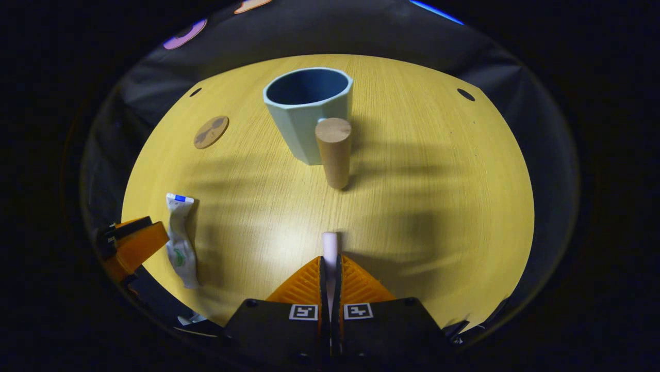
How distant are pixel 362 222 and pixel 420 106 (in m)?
0.240

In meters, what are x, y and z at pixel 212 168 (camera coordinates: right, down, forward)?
(-0.181, -0.039, 0.203)

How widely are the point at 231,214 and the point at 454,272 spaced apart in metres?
0.286

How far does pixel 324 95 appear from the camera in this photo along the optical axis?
159 mm

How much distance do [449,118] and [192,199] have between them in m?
0.434

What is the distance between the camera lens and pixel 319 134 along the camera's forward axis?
0.308ft

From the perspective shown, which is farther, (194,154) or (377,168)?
(194,154)

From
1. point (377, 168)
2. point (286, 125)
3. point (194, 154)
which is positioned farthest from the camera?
point (194, 154)

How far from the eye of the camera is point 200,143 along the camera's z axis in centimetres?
22.1

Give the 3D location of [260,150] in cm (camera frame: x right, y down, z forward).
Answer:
(-9.7, -6.3, 20.7)

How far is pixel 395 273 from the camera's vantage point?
14.4 centimetres

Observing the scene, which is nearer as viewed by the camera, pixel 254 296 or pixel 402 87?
pixel 254 296

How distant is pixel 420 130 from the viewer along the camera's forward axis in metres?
0.201

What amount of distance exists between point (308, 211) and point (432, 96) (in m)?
0.332

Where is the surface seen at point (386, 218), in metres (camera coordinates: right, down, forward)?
(0.059, 0.033, 0.165)

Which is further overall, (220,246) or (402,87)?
(402,87)

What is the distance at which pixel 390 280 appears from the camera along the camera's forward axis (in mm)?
141

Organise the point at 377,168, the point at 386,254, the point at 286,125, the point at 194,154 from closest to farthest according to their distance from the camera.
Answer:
the point at 286,125 < the point at 386,254 < the point at 377,168 < the point at 194,154

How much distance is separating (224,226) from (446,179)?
29.0 centimetres

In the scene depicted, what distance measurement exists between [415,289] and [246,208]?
22.3cm

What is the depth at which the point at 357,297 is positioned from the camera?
7.7 cm

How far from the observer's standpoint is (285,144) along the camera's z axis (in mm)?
207

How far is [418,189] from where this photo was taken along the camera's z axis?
0.173m
